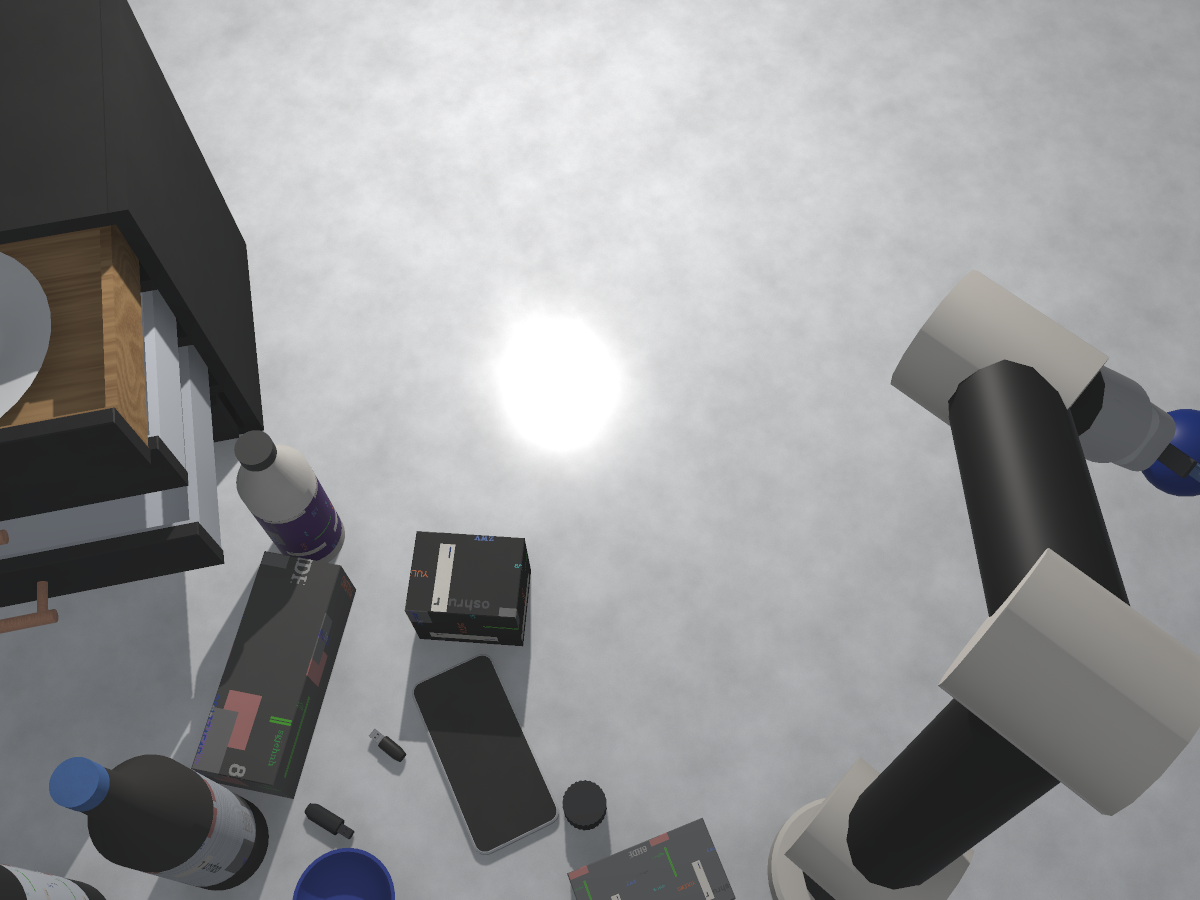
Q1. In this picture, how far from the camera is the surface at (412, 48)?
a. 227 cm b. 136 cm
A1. b.

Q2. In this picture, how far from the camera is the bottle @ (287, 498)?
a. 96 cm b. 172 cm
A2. a.

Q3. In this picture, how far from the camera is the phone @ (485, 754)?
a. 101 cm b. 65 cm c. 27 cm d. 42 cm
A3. a.

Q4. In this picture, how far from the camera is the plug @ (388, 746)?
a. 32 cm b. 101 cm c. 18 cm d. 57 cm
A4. b.

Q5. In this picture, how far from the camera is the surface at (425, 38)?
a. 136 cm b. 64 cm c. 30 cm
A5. a.

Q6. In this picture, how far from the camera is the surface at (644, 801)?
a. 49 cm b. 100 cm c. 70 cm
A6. b.

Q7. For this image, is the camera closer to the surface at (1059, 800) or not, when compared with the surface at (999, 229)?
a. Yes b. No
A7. a.

